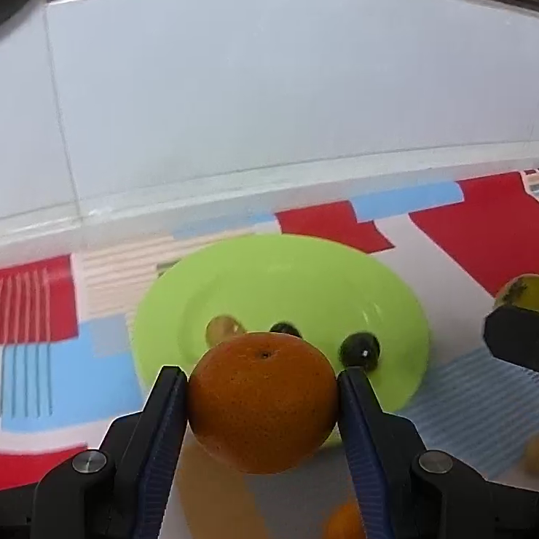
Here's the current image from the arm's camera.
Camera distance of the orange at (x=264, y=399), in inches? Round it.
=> 4 inches
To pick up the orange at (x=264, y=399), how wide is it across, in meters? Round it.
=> 0.04 meters
